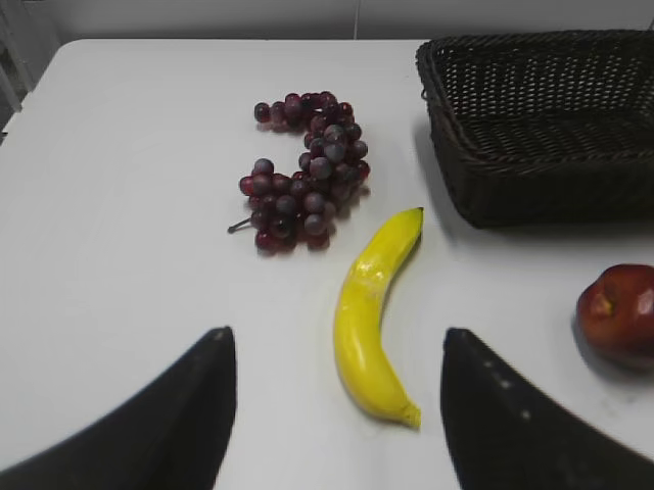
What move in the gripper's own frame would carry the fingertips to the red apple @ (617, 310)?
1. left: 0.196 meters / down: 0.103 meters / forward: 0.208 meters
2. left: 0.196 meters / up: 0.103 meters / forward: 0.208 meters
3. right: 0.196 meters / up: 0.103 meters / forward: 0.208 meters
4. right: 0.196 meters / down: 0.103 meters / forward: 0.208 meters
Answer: 4.
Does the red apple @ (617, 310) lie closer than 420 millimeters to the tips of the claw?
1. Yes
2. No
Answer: 1.
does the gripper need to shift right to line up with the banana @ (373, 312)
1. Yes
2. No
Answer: 1.
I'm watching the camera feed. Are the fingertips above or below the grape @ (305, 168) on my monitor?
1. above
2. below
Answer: 2.
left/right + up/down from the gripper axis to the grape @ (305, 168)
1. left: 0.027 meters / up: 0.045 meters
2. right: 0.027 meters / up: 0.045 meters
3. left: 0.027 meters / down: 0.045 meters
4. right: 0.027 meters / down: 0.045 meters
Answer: 3.
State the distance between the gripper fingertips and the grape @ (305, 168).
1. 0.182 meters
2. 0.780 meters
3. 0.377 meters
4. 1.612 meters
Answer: 3.
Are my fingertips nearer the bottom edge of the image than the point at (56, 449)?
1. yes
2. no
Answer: 2.
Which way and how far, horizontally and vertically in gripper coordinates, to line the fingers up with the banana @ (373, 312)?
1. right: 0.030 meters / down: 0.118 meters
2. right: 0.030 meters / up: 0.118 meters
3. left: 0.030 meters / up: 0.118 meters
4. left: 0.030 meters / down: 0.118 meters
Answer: 1.
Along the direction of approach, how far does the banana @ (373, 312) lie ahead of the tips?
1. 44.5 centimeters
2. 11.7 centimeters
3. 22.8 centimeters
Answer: 3.
